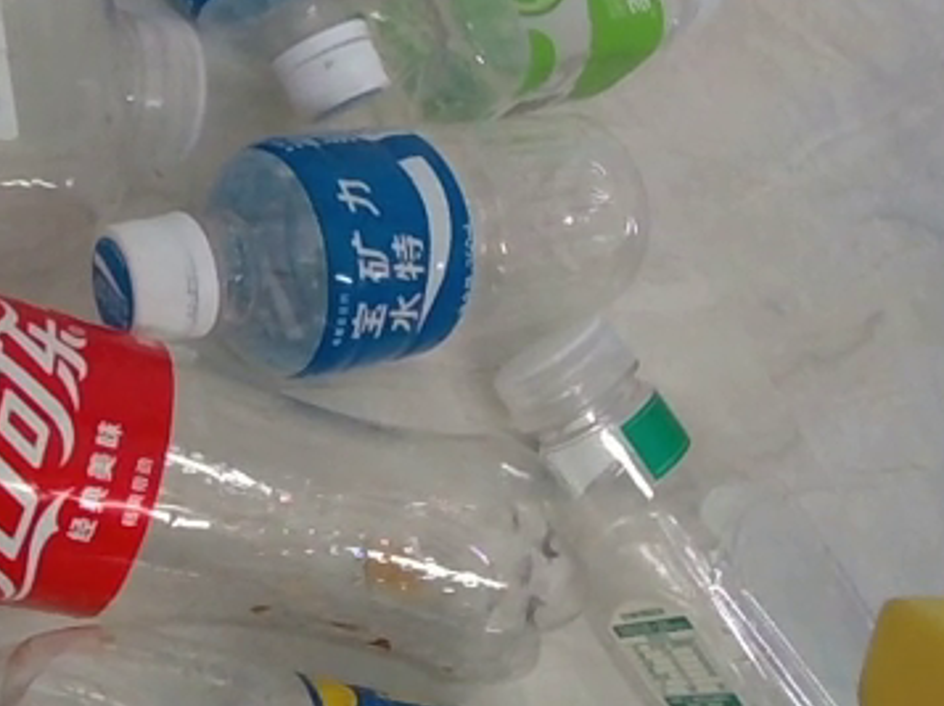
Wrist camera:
The blue-label bottle @ (350, 249) stays put; if you carried the red-label bottle @ (35, 474) there, would you move it right or left across the image? right
Relative to the red-label bottle @ (35, 474), which way is the green bottle @ (535, 11) in the photo: right or left? right
If the gripper moves 4 centimeters forward, will its fingertips undershoot the red-label bottle @ (35, 474)? Return a boolean. true
Which vertical direction in the frame gets the blue-label bottle @ (350, 249) over to the green bottle @ (535, 11)? up
